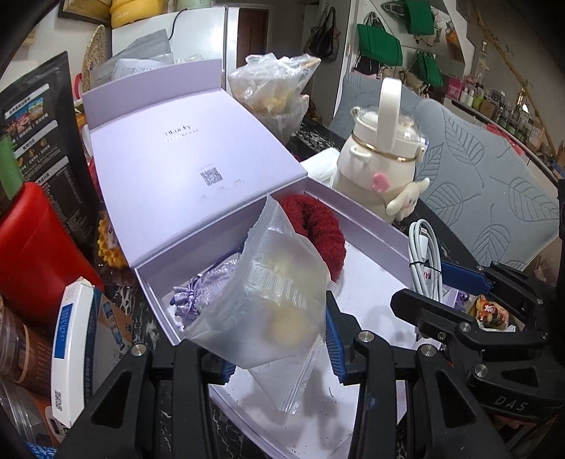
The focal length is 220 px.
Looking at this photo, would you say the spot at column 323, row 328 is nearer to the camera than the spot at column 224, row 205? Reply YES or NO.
YES.

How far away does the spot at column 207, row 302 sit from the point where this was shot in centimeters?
15.7 centimeters.

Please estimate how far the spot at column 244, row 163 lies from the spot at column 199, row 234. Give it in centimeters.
9.7 centimeters.

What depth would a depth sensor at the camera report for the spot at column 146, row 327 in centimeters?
16.9 centimeters.

